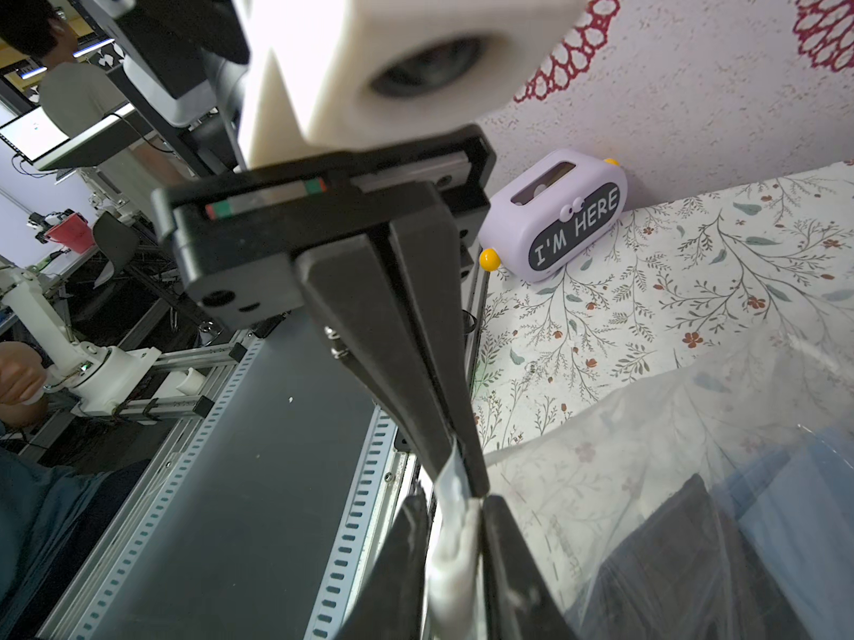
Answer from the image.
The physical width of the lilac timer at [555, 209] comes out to 13 cm.
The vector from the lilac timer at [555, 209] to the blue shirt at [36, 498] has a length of 125 cm.
